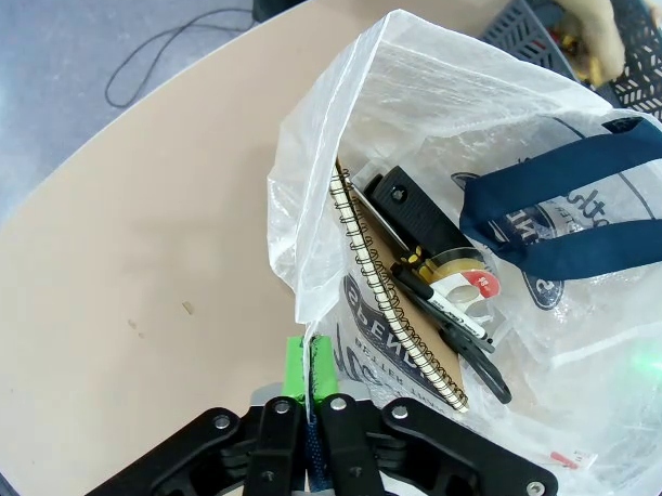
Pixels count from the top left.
The distance from the camera to the tan spiral-bound notebook at pixel (389,286) is 198 millimetres.
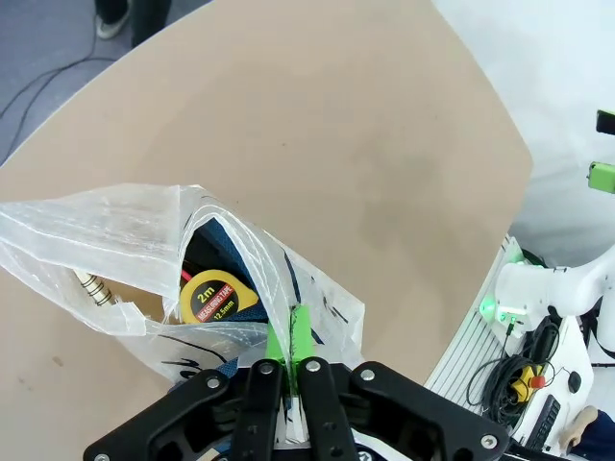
The distance from the camera to pixel (529,400) is 772 millimetres.
